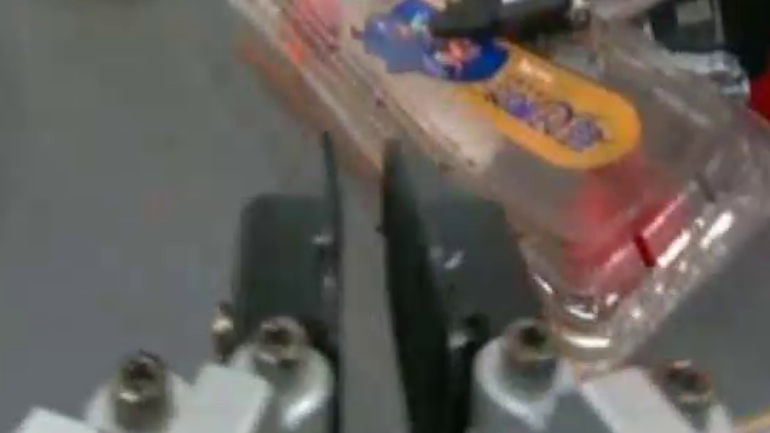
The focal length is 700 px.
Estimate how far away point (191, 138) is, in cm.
27.3
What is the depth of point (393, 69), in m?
0.27
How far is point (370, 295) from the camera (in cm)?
22.9
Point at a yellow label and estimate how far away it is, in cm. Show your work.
Pixel: (545, 107)
Opposite edges: (487, 80), (629, 151)
Span in pixels = √((629 − 487)² + (151 − 80)²) = 159 px
Physical span ≈ 5.5 cm
Depth = focal length × physical span / span in pixels = 700 × 5.5 / 159 = 24.2 cm
